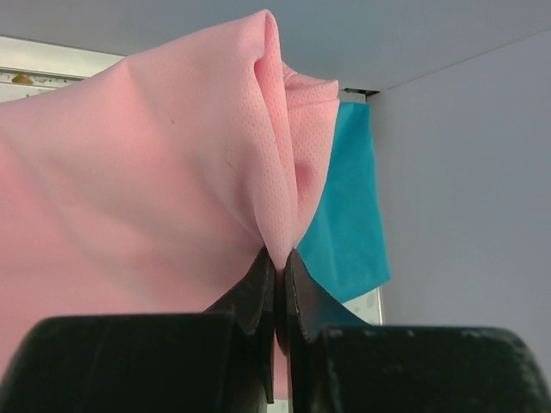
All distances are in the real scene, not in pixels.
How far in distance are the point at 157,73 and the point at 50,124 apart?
5.1 centimetres

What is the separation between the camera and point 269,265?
0.373 feet

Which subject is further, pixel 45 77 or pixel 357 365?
pixel 45 77

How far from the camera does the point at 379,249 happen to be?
351 millimetres

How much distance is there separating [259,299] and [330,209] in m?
0.248

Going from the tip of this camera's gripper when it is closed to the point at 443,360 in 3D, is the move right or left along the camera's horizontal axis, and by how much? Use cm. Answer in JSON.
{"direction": "right", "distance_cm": 1.6}

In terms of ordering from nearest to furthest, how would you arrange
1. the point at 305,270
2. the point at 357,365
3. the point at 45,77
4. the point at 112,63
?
the point at 357,365
the point at 305,270
the point at 45,77
the point at 112,63

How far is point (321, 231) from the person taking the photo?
1.035ft

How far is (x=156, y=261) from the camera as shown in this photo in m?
0.163

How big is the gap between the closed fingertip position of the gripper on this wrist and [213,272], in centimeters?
3.4

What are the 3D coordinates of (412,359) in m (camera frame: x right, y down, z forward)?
(0.012, 0.013, 0.031)

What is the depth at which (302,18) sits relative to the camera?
0.753ft

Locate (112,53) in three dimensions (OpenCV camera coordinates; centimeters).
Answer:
(-11.8, -11.0, 23.2)

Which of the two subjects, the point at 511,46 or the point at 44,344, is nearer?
the point at 44,344

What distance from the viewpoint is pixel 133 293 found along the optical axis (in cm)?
16.8

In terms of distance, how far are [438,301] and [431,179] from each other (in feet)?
0.472

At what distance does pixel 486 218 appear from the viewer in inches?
13.64

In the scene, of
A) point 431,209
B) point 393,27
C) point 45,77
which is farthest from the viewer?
point 431,209

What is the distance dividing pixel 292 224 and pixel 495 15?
0.899 ft

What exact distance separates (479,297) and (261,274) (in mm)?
344

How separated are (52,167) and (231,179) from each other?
0.081m

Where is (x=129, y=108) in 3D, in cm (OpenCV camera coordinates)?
(-6.2, -4.2, 13.6)

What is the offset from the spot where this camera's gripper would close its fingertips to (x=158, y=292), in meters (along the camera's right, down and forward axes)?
(-0.060, 0.022, 0.017)

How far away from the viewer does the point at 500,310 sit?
346 mm

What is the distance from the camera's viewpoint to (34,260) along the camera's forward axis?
163 mm

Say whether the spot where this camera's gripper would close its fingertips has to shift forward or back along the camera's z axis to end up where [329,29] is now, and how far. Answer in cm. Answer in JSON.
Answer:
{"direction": "forward", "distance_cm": 10.2}

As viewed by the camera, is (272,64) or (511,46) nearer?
(272,64)
